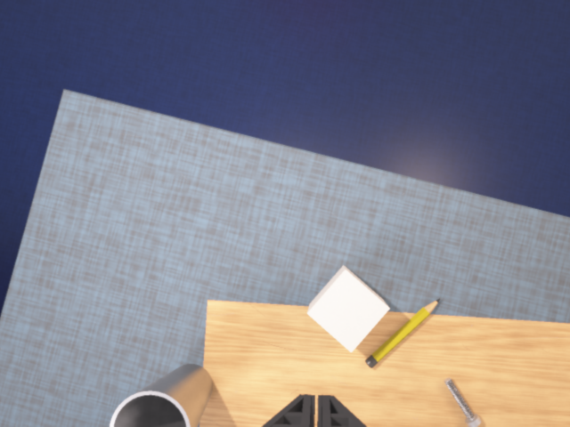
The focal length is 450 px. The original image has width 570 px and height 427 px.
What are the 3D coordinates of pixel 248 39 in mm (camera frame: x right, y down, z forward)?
(-114, -548, 1434)

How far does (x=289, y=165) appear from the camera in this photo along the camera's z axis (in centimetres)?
49.6

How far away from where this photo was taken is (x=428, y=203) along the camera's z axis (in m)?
0.480

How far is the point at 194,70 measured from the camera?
144.7 centimetres

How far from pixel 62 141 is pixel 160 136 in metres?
0.111

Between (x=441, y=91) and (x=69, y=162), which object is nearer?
(x=69, y=162)

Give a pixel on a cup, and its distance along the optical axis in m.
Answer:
(160,411), 0.465 m

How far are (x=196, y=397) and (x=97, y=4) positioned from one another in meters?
1.447

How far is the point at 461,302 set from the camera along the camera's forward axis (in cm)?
47.3

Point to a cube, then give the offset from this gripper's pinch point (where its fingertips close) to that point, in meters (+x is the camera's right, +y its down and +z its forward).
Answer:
(347, 309), offset (0.050, 0.030, 0.283)

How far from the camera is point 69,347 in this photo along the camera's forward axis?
51.3 centimetres

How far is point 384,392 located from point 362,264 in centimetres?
13.8

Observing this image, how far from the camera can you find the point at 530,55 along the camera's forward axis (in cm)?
134.6

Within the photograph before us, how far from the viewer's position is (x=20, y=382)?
51.7cm

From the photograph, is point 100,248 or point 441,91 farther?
point 441,91

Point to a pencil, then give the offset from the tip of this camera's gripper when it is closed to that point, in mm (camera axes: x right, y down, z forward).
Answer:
(400, 334), offset (111, 66, 321)

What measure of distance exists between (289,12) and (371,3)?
260mm

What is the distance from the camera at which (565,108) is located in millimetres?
1331

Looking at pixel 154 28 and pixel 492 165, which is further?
pixel 154 28

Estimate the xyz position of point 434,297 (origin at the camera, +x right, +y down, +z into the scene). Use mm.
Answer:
(160, 90, 476)

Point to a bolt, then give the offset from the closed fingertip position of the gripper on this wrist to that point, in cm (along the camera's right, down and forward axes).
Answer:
(470, 416), offset (18.2, 14.9, 31.1)
